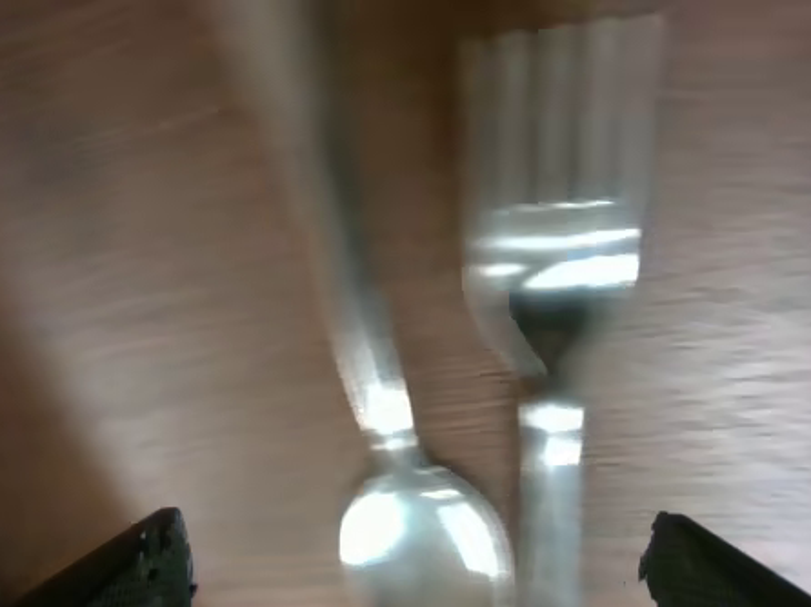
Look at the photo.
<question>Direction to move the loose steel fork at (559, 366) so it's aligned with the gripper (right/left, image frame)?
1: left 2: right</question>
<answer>1: left</answer>
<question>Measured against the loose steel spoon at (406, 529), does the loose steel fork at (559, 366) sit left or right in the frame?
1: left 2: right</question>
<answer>2: right</answer>
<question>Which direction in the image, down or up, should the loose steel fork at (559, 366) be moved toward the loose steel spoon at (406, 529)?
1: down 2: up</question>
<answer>1: down</answer>
